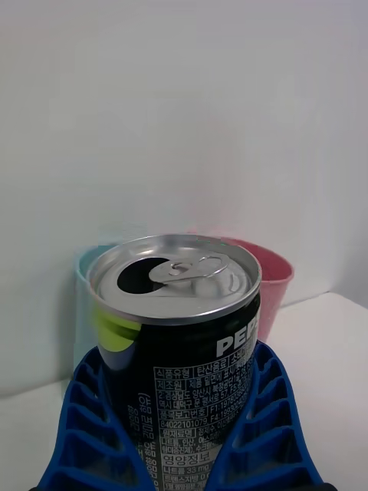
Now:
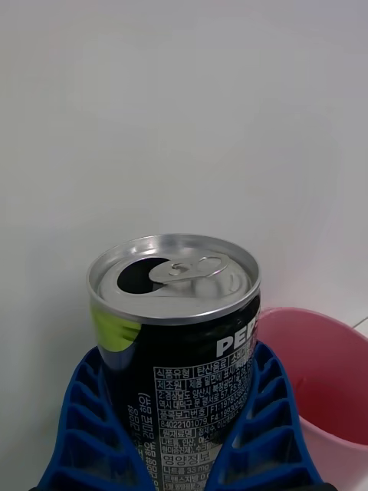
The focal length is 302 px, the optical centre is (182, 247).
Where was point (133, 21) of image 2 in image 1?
[118, 52]
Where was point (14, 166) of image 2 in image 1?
[69, 103]
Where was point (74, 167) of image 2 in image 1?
[92, 109]
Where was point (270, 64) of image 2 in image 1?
[184, 74]
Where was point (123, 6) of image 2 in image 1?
[114, 47]
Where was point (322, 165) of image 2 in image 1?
[231, 135]
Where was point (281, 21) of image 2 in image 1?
[187, 55]
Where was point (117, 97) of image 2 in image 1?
[111, 81]
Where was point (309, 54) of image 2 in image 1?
[207, 71]
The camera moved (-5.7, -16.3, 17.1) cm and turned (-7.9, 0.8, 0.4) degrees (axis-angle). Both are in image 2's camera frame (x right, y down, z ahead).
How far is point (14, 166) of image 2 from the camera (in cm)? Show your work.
In image 1: (69, 103)
Lens distortion: small
Corrected for the turn = (69, 103) rotated by (7.9, -0.8, -0.4) degrees = (53, 48)
Disparity in y = 48 - 166 = -118 px
Pixels from centre = 48 - 247 = -199 px
Depth = (focal length * move down - pixels from centre * move ahead) / disparity = (302 * (-16.3) - (-199) * 17.1) / (-118) = (-4922.6 - (-3402.9)) / (-118) = -1519.7 / (-118) = 12.9 cm
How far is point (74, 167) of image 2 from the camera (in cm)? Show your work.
In image 1: (92, 109)
Lens distortion: small
Corrected for the turn = (92, 109) rotated by (7.9, -0.8, -0.4) degrees = (79, 55)
Disparity in y = 55 - 167 = -112 px
Pixels from centre = 55 - 247 = -192 px
Depth = (focal length * move down - pixels from centre * move ahead) / disparity = (302 * (-16.3) - (-192) * 17.1) / (-112) = (-4922.6 - (-3283.2)) / (-112) = -1639.4 / (-112) = 14.6 cm
